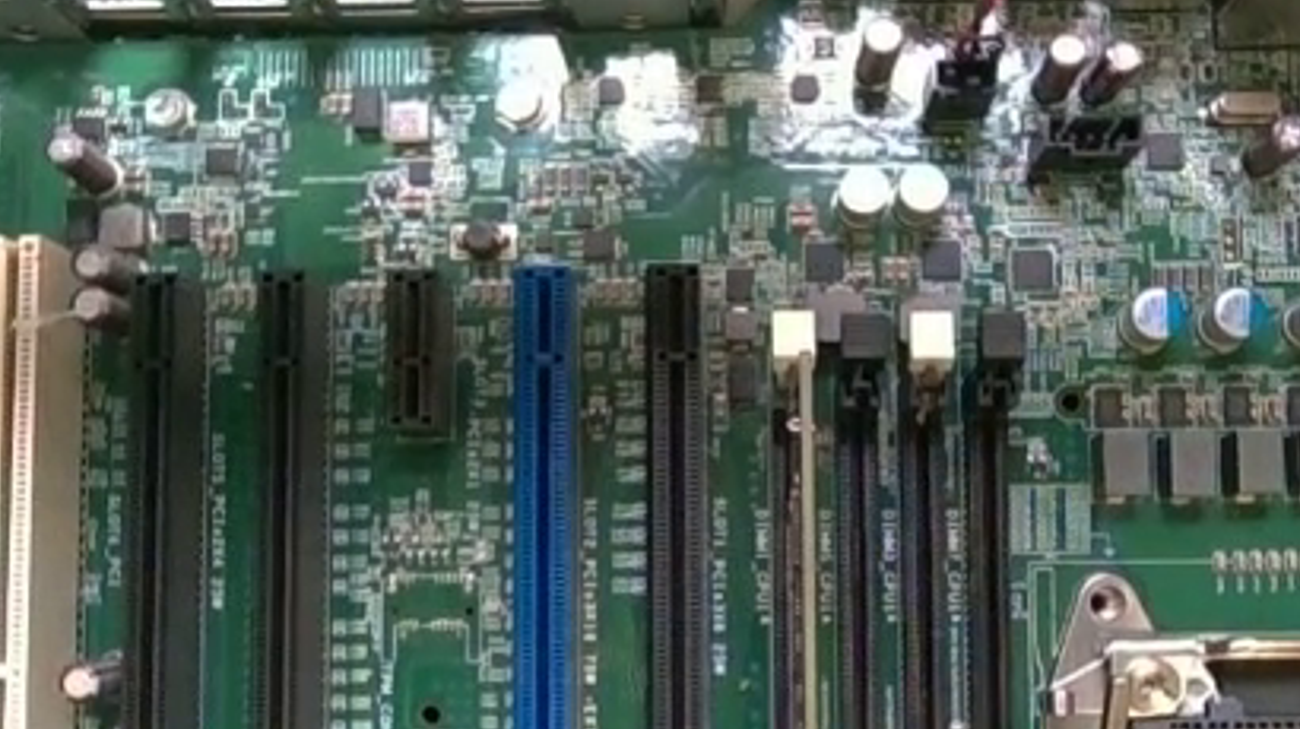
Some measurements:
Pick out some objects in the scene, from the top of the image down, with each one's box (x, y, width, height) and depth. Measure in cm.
- cylindrical capacitor: [1081, 41, 64, 67], 19.2 cm
- cylindrical capacitor: [48, 127, 76, 73], 19.9 cm
- cylindrical capacitor: [1195, 285, 64, 70], 19.4 cm
- cylindrical capacitor: [1116, 285, 64, 70], 19.4 cm

